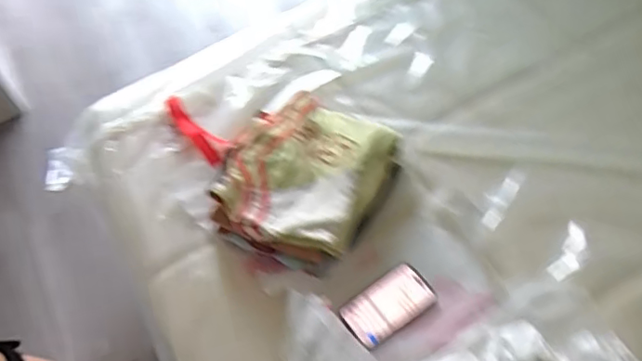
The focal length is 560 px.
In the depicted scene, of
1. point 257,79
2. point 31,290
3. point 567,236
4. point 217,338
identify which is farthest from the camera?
point 31,290

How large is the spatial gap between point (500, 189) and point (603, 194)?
18.1 centimetres

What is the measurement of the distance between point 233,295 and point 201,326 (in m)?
0.070

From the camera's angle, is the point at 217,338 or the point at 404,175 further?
the point at 404,175

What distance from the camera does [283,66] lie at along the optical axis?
1214 millimetres

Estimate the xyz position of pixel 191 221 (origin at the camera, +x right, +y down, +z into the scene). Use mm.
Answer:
(-233, 74, 1012)

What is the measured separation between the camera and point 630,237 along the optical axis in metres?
0.990

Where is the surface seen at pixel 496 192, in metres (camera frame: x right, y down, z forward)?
(0.320, 0.022, 1.038)

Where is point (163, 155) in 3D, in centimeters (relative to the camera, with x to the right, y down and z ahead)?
(-30.6, -4.9, 109.2)

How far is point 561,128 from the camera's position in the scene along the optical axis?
1094 millimetres

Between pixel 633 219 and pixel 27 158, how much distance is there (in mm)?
1642

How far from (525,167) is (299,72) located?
0.490 metres

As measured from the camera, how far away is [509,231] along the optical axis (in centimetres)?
98.6

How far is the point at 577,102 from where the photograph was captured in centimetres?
115.3

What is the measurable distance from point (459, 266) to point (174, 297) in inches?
19.13

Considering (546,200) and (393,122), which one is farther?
(393,122)

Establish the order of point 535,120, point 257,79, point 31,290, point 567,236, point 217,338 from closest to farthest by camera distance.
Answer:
point 217,338 → point 567,236 → point 535,120 → point 257,79 → point 31,290

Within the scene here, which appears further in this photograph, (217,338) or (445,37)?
(445,37)

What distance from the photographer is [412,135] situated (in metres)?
1.094

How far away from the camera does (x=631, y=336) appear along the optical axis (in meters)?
0.894

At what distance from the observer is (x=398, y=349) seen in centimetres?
88.3

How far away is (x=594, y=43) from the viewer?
1258 millimetres

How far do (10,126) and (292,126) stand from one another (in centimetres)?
120.0
